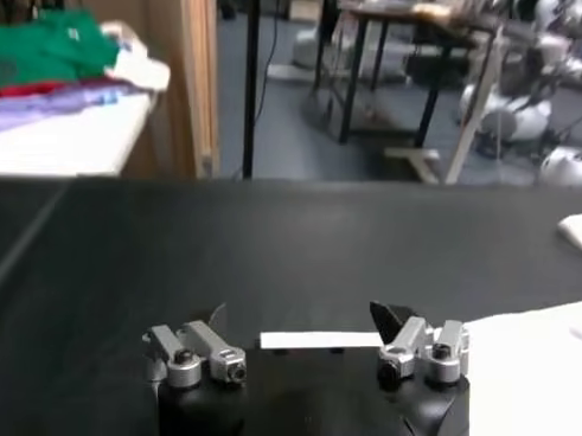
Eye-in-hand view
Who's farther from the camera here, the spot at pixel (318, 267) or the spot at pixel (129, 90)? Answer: The spot at pixel (129, 90) is the farther one.
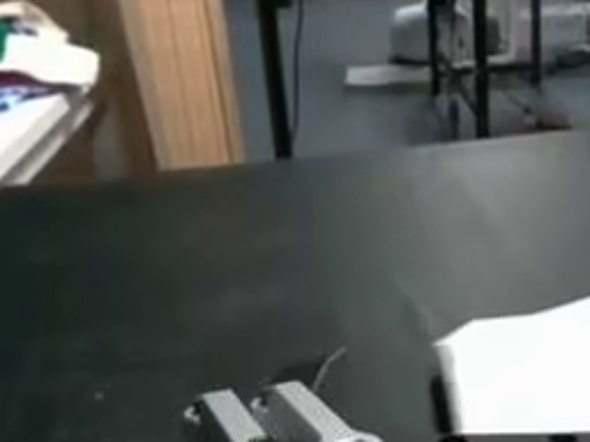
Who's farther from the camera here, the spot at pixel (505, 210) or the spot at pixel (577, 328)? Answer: The spot at pixel (505, 210) is the farther one.
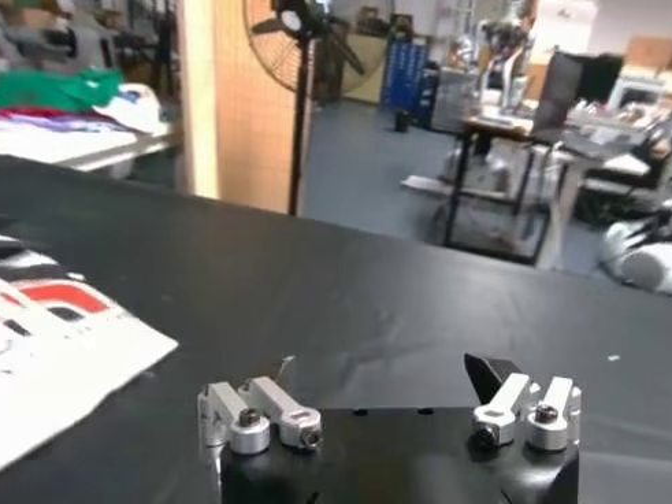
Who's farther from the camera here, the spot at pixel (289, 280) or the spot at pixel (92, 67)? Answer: The spot at pixel (92, 67) is the farther one.
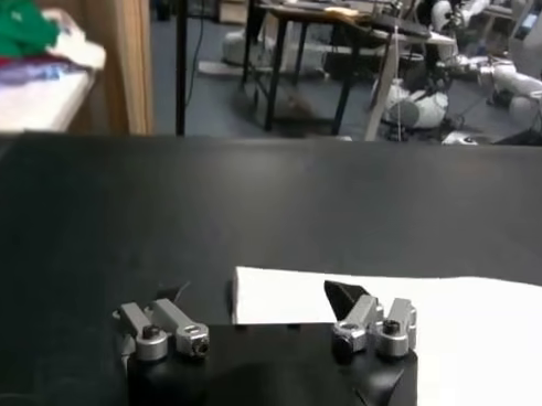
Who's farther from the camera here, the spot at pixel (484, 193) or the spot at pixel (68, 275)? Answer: The spot at pixel (484, 193) is the farther one.
